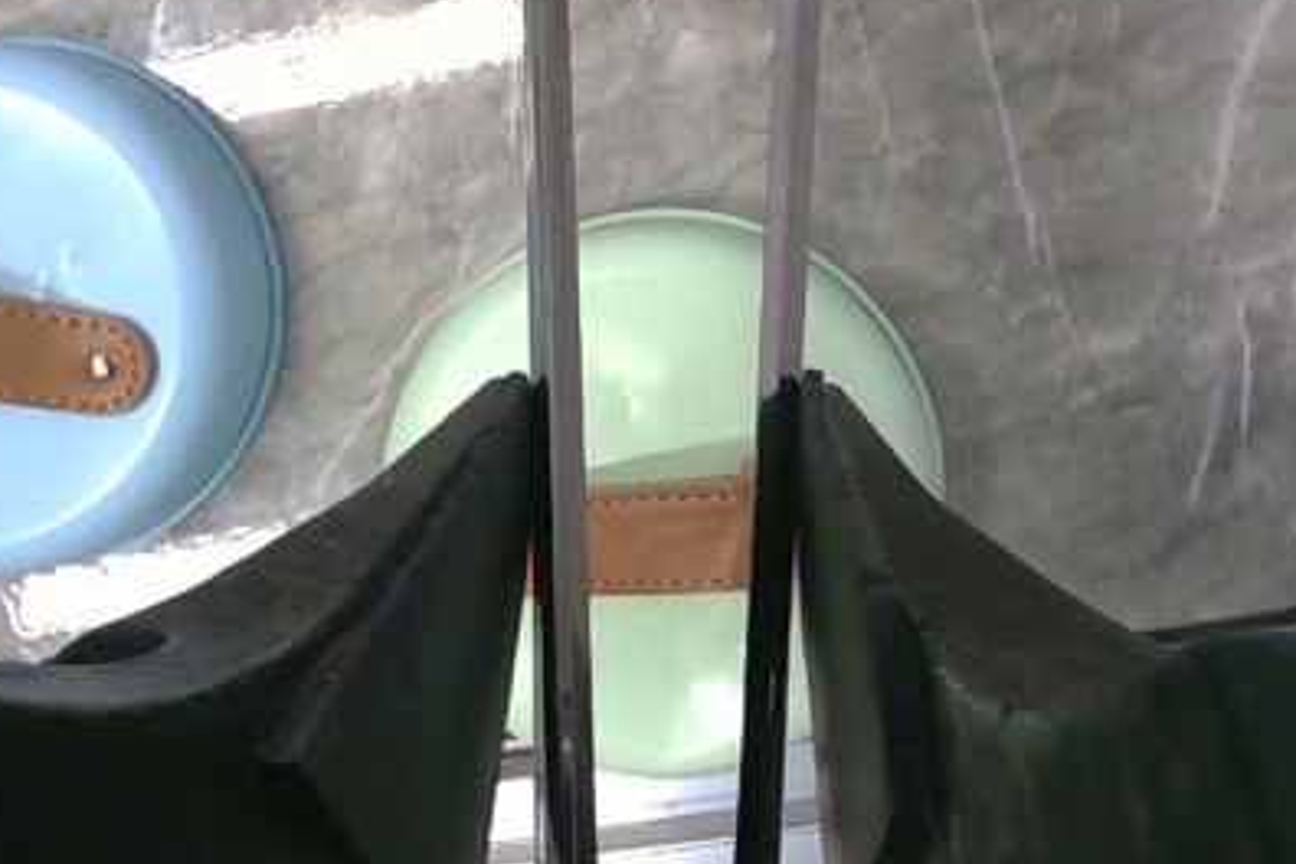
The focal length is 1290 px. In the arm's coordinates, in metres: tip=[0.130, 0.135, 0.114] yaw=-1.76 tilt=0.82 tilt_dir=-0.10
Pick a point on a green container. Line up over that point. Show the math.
Green container: at (672, 279)
Going straight down, the gripper lands at: (729, 332)
Offset right in the picture: about -0.011 m
Offset up in the picture: about 0.010 m
Picture right, in the arm's axes = (cos(yaw), sin(yaw)) = (cos(-1.76), sin(-1.76)) = (-0.188, -0.982)
Picture up, in the arm's axes = (-sin(yaw), cos(yaw)) = (0.982, -0.188)
Move = offset right * picture right + offset up * picture up = -0.011 * (-0.188, -0.982) + 0.010 * (0.982, -0.188) = (0.012, 0.009) m
Goal = tip + move = (0.130, 0.135) + (0.012, 0.009) = (0.142, 0.144) m
Length of the move = sqrt(0.012^2 + 0.009^2) = 0.015 m
Lined up to begin with (within 0.02 m)? 0.015 < 0.02, so yes
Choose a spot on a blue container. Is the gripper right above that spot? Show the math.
Blue container: at (24, 175)
Going straight down, the gripper lands at: (729, 332)
Offset right in the picture: about -0.135 m
Offset up in the picture: about 0.029 m
Picture right, in the arm's axes = (cos(yaw), sin(yaw)) = (cos(-1.76), sin(-1.76)) = (-0.188, -0.982)
Picture up, in the arm's axes = (-sin(yaw), cos(yaw)) = (0.982, -0.188)
Move = offset right * picture right + offset up * picture up = -0.135 * (-0.188, -0.982) + 0.029 * (0.982, -0.188) = (0.054, 0.127) m
Goal = tip + move = (0.130, 0.135) + (0.054, 0.127) = (0.184, 0.262) m
Length of the move = sqrt(0.054^2 + 0.127^2) = 0.138 m
Lined up (within 0.02 m)? 0.138 >= 0.02, so no
